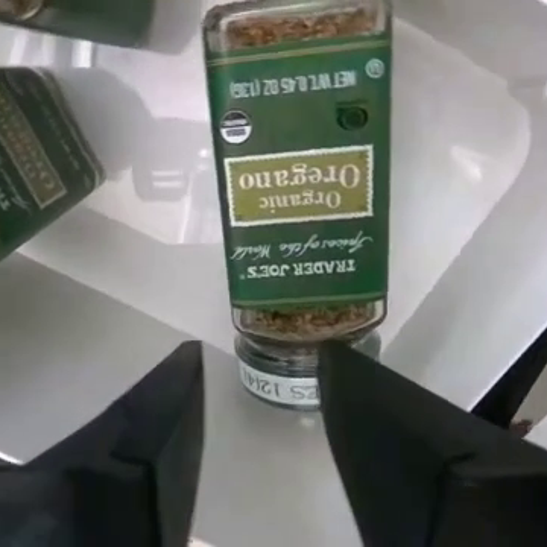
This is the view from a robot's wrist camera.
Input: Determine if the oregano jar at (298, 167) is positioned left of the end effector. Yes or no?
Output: no
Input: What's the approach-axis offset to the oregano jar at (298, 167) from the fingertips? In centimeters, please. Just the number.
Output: 2
